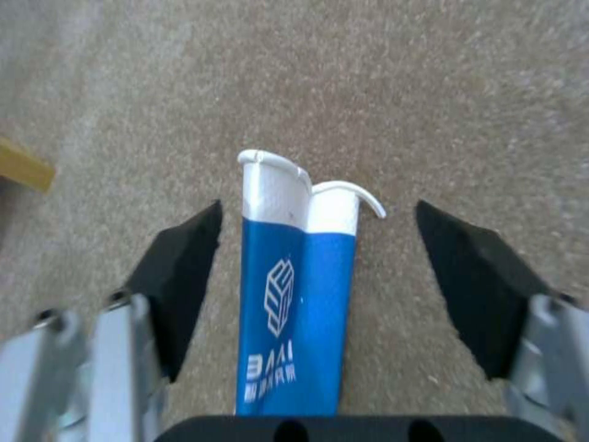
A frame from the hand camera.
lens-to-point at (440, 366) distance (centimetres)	15.7
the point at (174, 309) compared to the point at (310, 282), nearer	point at (174, 309)
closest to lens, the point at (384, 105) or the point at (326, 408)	point at (326, 408)
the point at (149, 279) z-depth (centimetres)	8.7
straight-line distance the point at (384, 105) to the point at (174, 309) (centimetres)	17.4
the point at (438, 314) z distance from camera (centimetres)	16.4
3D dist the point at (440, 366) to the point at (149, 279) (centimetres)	14.6
